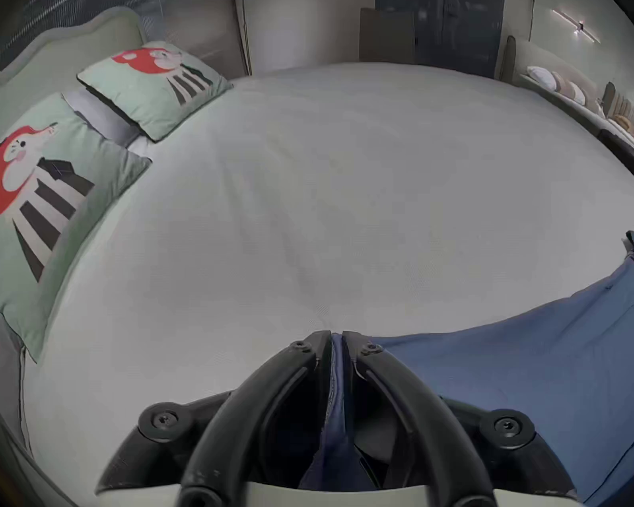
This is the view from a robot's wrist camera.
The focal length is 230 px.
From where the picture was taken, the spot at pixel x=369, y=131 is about 28.8cm away.
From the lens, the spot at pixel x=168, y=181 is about 29.3cm away.
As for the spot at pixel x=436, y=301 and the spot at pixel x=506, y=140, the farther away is the spot at pixel x=506, y=140.
